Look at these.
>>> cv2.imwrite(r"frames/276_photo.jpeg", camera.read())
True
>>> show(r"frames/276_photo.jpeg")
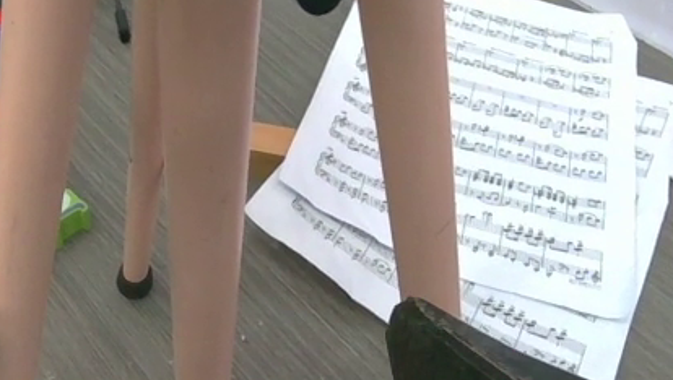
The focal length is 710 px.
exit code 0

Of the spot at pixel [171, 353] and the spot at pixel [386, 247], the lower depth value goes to the spot at pixel [171, 353].
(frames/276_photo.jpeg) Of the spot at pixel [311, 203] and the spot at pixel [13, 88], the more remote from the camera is the spot at pixel [311, 203].
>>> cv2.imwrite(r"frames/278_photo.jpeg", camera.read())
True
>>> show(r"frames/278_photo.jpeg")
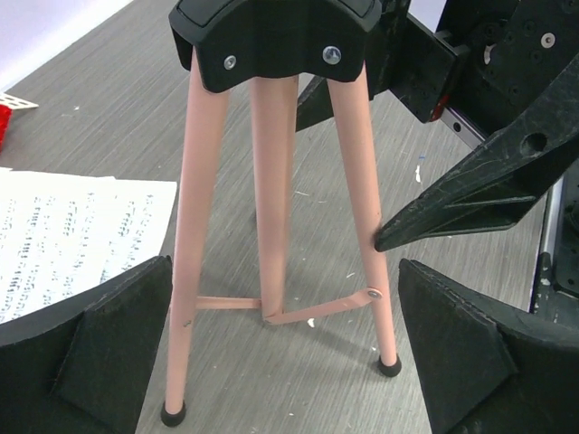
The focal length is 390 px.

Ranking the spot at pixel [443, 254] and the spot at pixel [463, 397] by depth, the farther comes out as the spot at pixel [443, 254].
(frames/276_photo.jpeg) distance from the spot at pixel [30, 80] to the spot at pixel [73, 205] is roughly eleven inches
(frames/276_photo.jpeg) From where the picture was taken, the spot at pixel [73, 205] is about fifteen inches away.
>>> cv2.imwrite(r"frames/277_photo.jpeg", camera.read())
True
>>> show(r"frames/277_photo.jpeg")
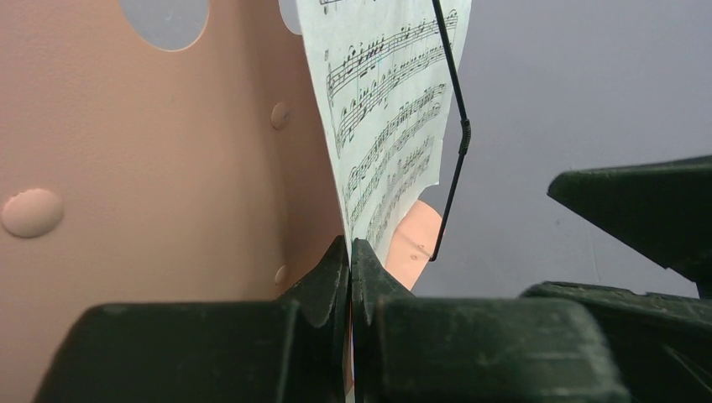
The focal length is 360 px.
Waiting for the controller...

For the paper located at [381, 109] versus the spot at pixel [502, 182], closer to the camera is the paper located at [381, 109].
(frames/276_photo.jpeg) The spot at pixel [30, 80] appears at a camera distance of five inches.
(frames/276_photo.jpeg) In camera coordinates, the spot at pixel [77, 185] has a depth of sixteen inches.
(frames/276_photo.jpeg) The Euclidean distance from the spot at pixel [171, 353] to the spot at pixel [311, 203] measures five inches.
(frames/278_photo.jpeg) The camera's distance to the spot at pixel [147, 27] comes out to twenty-five inches.
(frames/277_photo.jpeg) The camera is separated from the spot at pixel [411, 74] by seven inches.
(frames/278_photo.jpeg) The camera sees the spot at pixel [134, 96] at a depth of twenty-one inches.
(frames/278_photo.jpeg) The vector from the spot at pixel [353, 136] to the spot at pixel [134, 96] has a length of nineteen inches.
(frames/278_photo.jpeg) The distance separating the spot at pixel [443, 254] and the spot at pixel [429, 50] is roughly ten inches.
